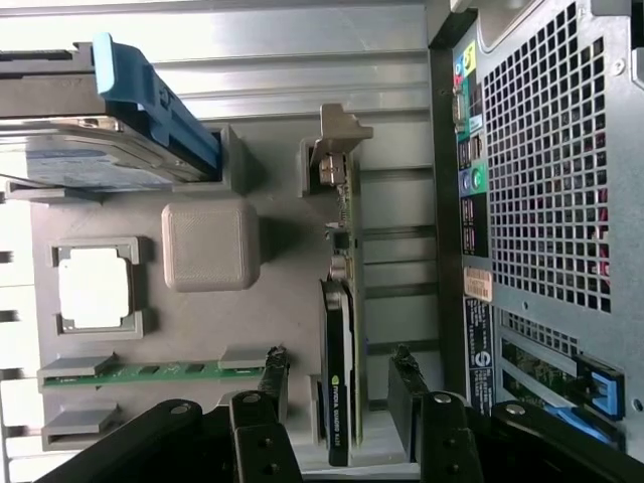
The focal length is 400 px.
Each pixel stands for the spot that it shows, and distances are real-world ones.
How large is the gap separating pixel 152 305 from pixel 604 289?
0.25m

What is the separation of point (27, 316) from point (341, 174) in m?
0.24

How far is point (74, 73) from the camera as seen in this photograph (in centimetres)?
11.1

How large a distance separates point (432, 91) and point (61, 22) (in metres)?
0.25

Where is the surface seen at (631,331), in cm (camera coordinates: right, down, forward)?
(9.7, 2.7, 12.3)

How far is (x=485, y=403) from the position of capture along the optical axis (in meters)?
0.26

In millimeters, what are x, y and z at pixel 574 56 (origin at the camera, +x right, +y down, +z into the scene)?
(92, -69, 142)

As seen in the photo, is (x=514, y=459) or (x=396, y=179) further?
(x=396, y=179)

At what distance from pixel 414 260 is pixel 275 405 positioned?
18.7 centimetres

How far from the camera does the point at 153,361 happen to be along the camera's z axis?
26.4 cm

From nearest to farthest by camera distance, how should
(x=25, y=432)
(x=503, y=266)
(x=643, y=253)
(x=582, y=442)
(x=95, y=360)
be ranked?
(x=582, y=442), (x=643, y=253), (x=503, y=266), (x=95, y=360), (x=25, y=432)

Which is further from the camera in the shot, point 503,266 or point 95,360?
point 95,360

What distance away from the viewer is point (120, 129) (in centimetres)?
12.0

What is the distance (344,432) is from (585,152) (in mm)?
160

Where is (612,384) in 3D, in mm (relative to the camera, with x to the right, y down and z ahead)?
(95, 45, 128)

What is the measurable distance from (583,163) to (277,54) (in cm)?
20.2

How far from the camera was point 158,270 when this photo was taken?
262 mm

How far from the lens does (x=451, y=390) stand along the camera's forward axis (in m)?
0.26

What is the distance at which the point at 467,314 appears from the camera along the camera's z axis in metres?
0.26

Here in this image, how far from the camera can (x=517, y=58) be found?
181 millimetres

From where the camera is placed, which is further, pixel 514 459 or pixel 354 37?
pixel 354 37

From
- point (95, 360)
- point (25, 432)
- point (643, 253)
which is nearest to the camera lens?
point (643, 253)

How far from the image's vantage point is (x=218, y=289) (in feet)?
0.42
